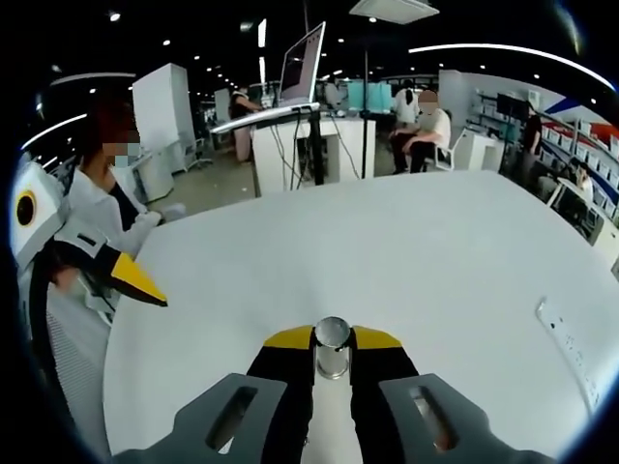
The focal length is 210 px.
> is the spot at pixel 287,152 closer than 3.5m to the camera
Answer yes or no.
yes
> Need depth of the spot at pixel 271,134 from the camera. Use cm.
About 158.1cm from the camera.
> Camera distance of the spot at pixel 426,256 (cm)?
The camera is 25.5cm from the spot at pixel 426,256.
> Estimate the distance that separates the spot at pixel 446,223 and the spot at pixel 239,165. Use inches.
Approximately 145.4in.
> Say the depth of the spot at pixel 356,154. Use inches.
74.3in from the camera.
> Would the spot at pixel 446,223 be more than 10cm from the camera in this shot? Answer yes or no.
yes
